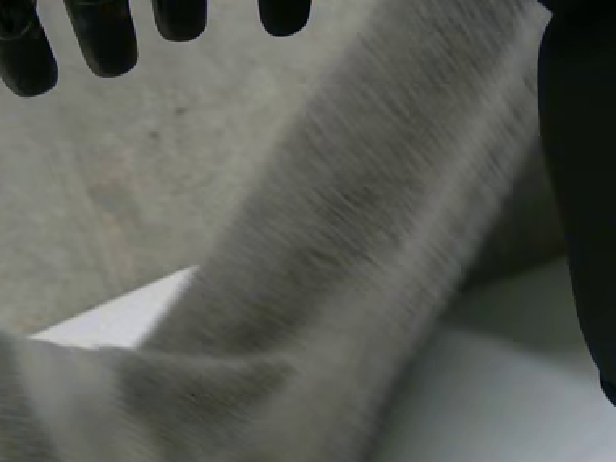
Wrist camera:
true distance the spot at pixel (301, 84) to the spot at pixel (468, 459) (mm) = 564
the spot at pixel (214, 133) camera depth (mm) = 740
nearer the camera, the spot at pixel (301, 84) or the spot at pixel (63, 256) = spot at pixel (63, 256)
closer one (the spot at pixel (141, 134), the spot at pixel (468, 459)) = spot at pixel (468, 459)
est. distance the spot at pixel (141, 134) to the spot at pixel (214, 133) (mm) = 84
